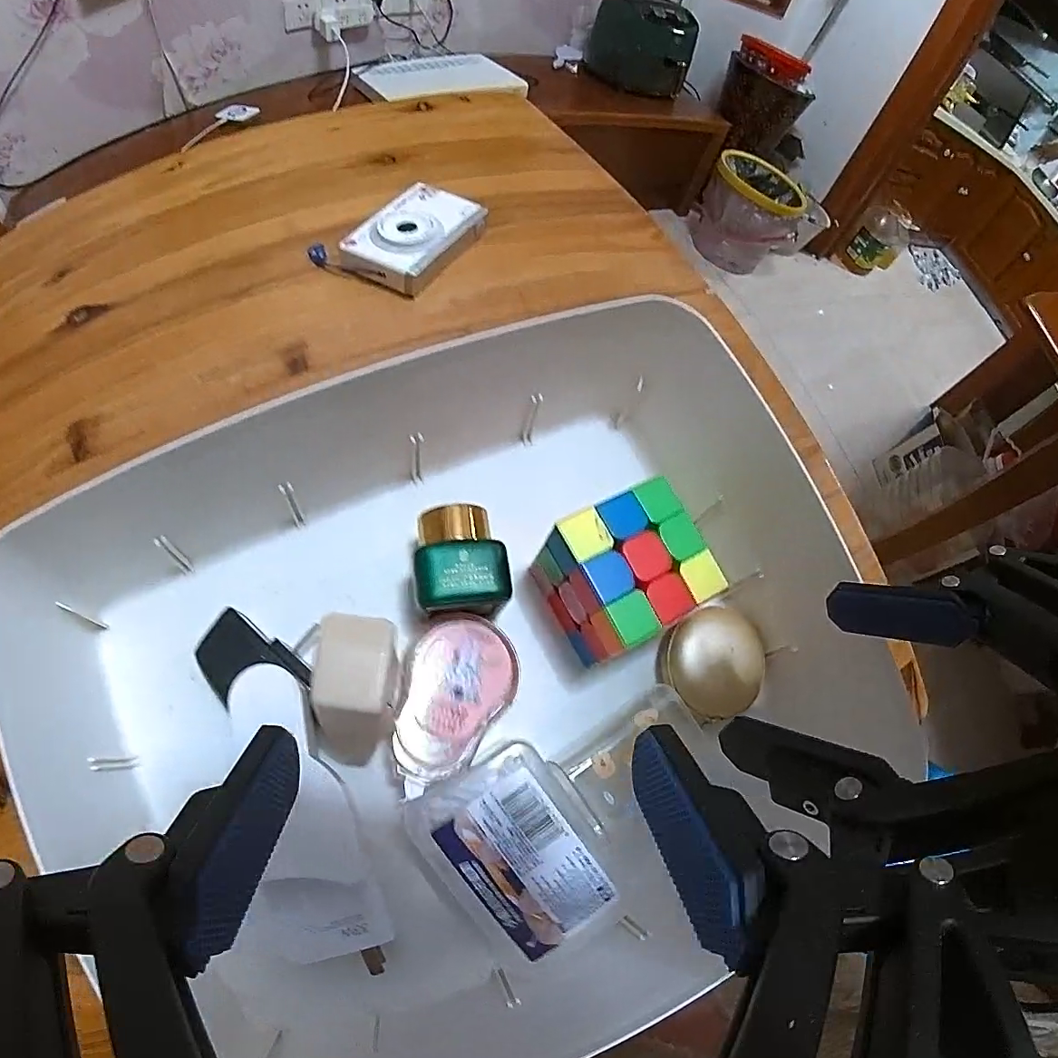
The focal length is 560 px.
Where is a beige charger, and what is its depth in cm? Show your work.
Location: (355, 677)
Endpoints: (310, 685), (397, 693)
Size in the image = √((397 - 310)² + (693 - 685)²) = 87 px
Physical size ≈ 2.8 cm
Distance = focal length × physical size / size in the image = 560 × 2.8 / 87 = 18.0 cm
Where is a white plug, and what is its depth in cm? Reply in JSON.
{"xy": [324, 899], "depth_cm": 17.9}
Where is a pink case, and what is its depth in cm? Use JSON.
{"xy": [460, 691], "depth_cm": 21.6}
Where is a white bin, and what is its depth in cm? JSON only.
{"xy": [115, 546], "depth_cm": 19.0}
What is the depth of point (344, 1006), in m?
0.188
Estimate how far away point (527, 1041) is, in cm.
14.2
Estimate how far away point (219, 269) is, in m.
0.287
